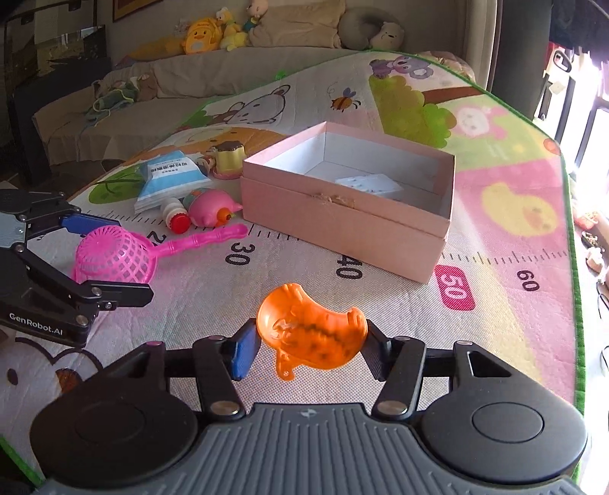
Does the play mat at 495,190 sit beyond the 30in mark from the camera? nope
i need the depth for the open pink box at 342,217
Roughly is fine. 9in
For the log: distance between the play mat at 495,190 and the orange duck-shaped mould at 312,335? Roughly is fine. 15in
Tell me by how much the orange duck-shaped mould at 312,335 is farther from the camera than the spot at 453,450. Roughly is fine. 3in
